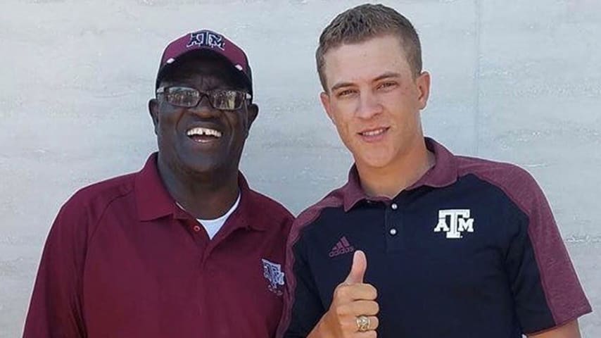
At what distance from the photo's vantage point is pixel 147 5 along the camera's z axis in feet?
10.5

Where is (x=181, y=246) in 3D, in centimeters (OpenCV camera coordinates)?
(-33, 21, 243)

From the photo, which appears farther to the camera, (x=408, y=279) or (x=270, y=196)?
(x=270, y=196)

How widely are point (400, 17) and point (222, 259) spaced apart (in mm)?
820

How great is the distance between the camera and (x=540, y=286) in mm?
2072

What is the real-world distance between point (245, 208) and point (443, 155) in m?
0.63

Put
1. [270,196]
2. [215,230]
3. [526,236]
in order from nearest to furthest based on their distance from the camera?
[526,236] < [215,230] < [270,196]

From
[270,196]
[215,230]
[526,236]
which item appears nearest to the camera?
[526,236]

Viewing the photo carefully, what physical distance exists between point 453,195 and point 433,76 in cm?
102

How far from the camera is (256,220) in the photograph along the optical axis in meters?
2.59

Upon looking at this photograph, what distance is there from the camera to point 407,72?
2.22 meters

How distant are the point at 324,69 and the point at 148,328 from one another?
834mm

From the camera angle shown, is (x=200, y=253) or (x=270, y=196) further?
(x=270, y=196)

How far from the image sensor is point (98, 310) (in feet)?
7.77

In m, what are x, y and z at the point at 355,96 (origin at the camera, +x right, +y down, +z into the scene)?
(0.14, -0.18, 2.19)

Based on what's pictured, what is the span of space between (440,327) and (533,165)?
1.22 metres

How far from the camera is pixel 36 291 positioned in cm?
236

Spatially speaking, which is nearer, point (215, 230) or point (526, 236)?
point (526, 236)

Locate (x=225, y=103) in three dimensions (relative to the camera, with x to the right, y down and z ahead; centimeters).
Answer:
(-21, -19, 249)

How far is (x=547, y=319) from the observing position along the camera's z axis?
2.07m

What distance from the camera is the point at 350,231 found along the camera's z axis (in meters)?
2.28

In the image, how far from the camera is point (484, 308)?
2.11 meters

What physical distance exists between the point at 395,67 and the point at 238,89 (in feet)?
1.76
